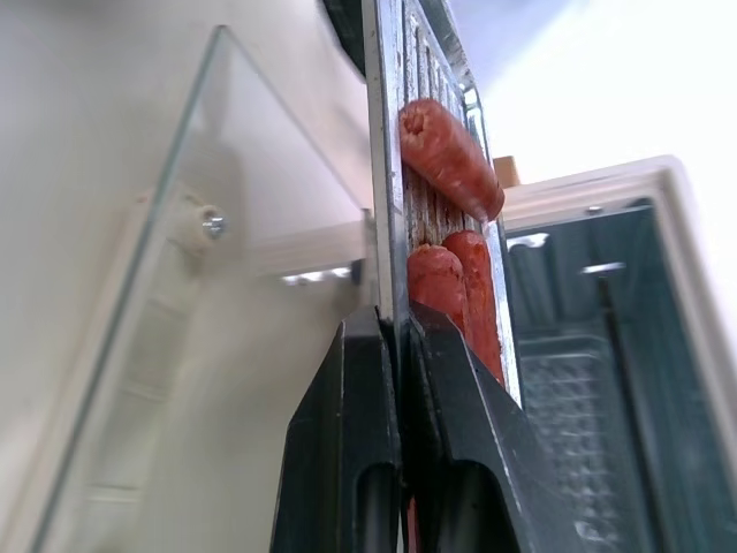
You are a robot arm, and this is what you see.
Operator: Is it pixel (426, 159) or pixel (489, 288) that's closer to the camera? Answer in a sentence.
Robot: The nearer one is pixel (426, 159).
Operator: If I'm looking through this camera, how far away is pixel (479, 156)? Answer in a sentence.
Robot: Pixel (479, 156) sits about 14.3 centimetres away.
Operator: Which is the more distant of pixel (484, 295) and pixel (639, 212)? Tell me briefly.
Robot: Pixel (639, 212), I'd say.
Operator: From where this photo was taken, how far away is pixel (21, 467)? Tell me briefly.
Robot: 11.9 centimetres.
